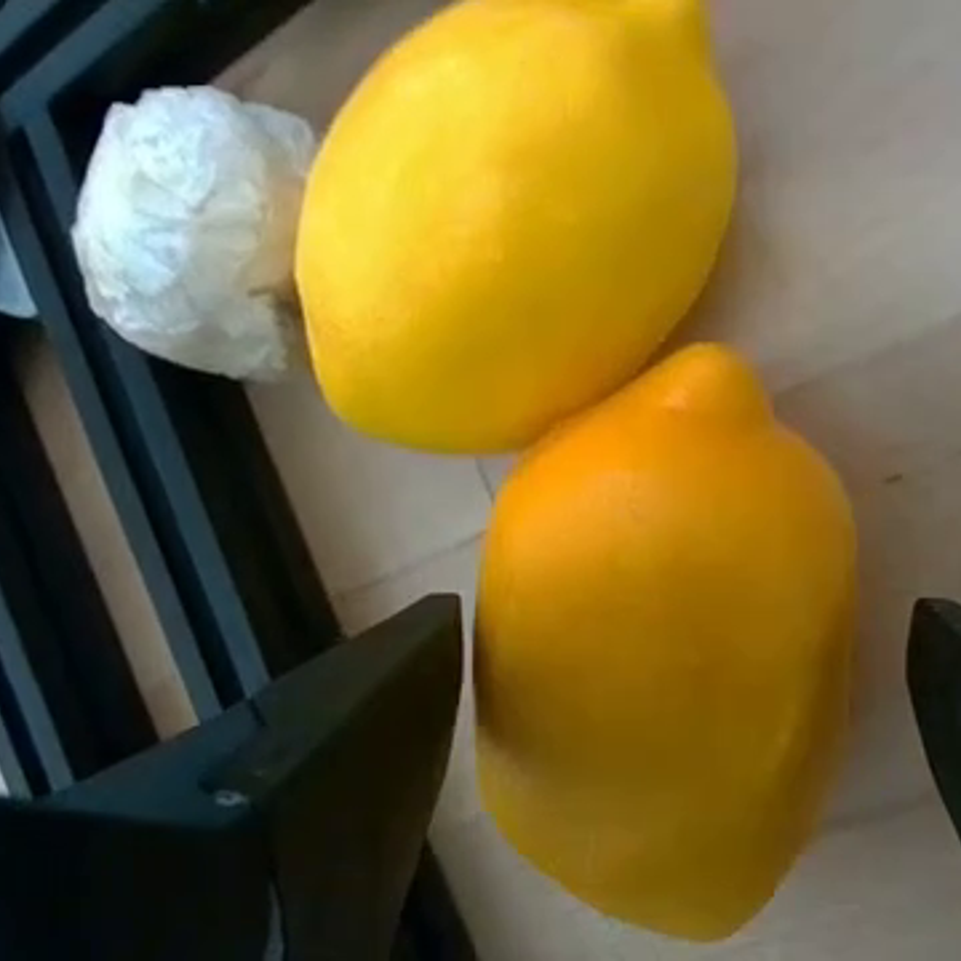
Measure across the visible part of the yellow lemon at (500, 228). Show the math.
Actual size: about 5.3 cm
Endpoints: (300, 228), (727, 228)
Size in the image = 727 - 300 = 427 px
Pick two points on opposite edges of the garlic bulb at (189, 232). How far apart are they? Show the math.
Actual size: about 3.9 cm
Endpoints: (180, 365), (201, 85)
Size in the image = sqrt((201 - 180)^2 + (365 - 85)^2) = 281 px
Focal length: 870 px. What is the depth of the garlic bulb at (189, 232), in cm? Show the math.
Depth = focal length * actual size / size in the image = 870 * 3.9 / 281 = 12.1 cm
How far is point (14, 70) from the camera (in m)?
0.152
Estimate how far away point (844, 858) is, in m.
0.133
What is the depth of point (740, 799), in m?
0.097
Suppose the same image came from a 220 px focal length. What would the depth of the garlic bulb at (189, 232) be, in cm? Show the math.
Depth = focal length * actual size / size in the image = 220 * 3.9 / 281 = 3.1 cm
